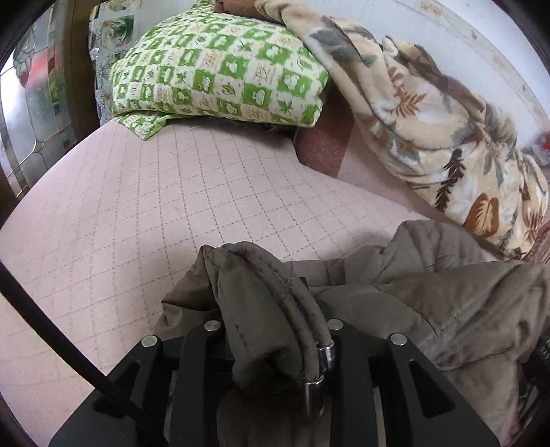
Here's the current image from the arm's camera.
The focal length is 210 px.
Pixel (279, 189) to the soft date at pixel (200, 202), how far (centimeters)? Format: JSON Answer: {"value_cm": null}
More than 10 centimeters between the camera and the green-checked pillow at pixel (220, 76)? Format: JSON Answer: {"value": true}
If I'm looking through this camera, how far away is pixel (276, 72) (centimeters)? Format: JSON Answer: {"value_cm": 23.7}
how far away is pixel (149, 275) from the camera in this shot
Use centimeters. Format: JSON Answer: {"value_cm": 19.3}
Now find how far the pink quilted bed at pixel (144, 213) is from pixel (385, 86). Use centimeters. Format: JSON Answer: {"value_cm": 42.5}
